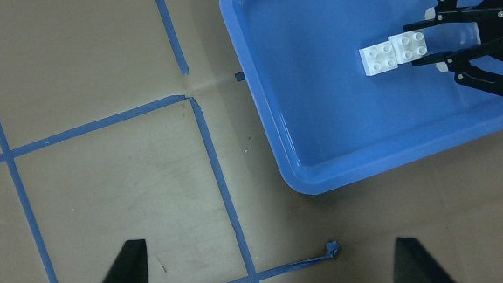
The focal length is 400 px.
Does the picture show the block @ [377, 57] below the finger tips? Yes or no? No.
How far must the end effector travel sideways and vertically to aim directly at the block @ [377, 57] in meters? Move 0.138 m to the right and 0.069 m up to align with the block @ [377, 57].
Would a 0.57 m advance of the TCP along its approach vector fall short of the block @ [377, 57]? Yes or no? No
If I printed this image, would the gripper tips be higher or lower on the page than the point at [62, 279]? In the image, the gripper tips appear higher than the point at [62, 279].
